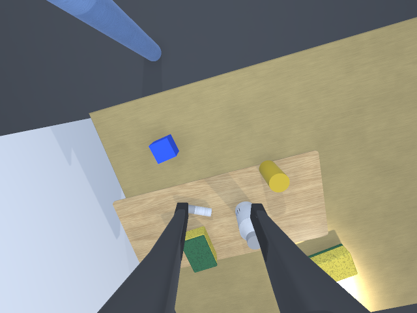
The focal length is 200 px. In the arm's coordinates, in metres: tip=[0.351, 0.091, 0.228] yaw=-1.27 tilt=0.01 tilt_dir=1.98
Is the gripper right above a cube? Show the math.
Cube: pixel (164, 148)
Going straight down, the gripper lands at: (211, 132)
Offset right in the image ≈ -0.092 m
Offset up in the image ≈ -0.025 m
Image right, in the arm's axes = (cos(yaw), sin(yaw)) = (cos(-1.27), sin(-1.27)) = (0.296, -0.955)
Image up, in the arm's axes = (-sin(yaw), cos(yaw)) = (0.955, 0.296)
Move = offset right × image right + offset up × image up = -0.092 × (0.296, -0.955) + (-0.025) × (0.955, 0.296) = (-0.051, 0.080) m
New position = tip + move = (0.351, 0.091) + (-0.051, 0.080) = (0.300, 0.171) m
Distance to move = √((-0.051)² + 0.080²) = 0.095 m
Lined up (within 0.02 m)? 0.095 ≥ 0.02, so no
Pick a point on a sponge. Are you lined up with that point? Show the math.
Sponge: pixel (199, 250)
Going straight down, the gripper lands at: (211, 132)
Offset right in the image ≈ -0.023 m
Offset up in the image ≈ -0.260 m
Image right, in the arm's axes = (cos(yaw), sin(yaw)) = (cos(-1.27), sin(-1.27)) = (0.296, -0.955)
Image up, in the arm's axes = (-sin(yaw), cos(yaw)) = (0.955, 0.296)
Move = offset right × image right + offset up × image up = -0.023 × (0.296, -0.955) + (-0.260) × (0.955, 0.296) = (-0.255, -0.055) m
New position = tip + move = (0.351, 0.091) + (-0.255, -0.055) = (0.096, 0.036) m
Distance to move = √((-0.255)² + (-0.055)²) = 0.261 m
Lined up (within 0.02 m)? 0.261 ≥ 0.02, so no
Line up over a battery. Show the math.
Battery: pixel (199, 210)
Going straight down, the gripper lands at: (211, 132)
Offset right in the image ≈ -0.024 m
Offset up in the image ≈ -0.173 m
Image right, in the arm's axes = (cos(yaw), sin(yaw)) = (cos(-1.27), sin(-1.27)) = (0.296, -0.955)
Image up, in the arm's axes = (-sin(yaw), cos(yaw)) = (0.955, 0.296)
Move = offset right × image right + offset up × image up = -0.024 × (0.296, -0.955) + (-0.173) × (0.955, 0.296) = (-0.172, -0.028) m
New position = tip + move = (0.351, 0.091) + (-0.172, -0.028) = (0.179, 0.063) m
Distance to move = √((-0.172)² + (-0.028)²) = 0.174 m
Lined up before the move (within 0.02 m)? 0.174 ≥ 0.02, so no
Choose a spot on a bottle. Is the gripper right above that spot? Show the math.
Bottle: pixel (246, 224)
Going straight down, the gripper lands at: (211, 132)
Offset right in the image ≈ 0.069 m
Offset up in the image ≈ -0.163 m
Image right, in the arm's axes = (cos(yaw), sin(yaw)) = (cos(-1.27), sin(-1.27)) = (0.296, -0.955)
Image up, in the arm's axes = (-sin(yaw), cos(yaw)) = (0.955, 0.296)
Move = offset right × image right + offset up × image up = 0.069 × (0.296, -0.955) + (-0.163) × (0.955, 0.296) = (-0.135, -0.114) m
New position = tip + move = (0.351, 0.091) + (-0.135, -0.114) = (0.216, -0.023) m
Distance to move = √((-0.135)² + (-0.114)²) = 0.177 m
Lined up (within 0.02 m)? 0.177 ≥ 0.02, so no
